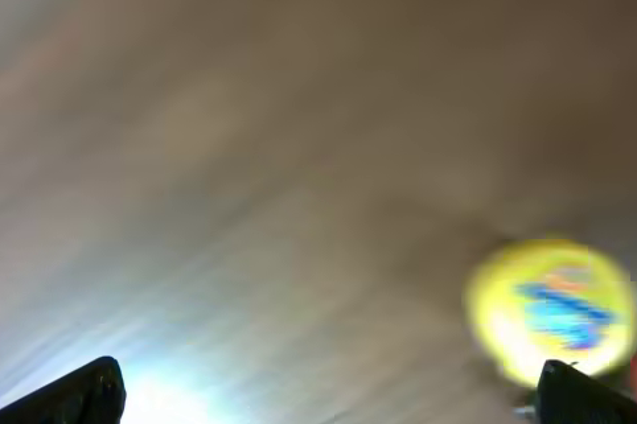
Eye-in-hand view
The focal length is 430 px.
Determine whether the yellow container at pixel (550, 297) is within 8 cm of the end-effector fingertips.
No
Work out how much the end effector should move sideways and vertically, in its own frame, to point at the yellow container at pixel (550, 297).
11.8 cm to the right; 6.2 cm down
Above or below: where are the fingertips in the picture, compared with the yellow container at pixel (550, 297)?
Below
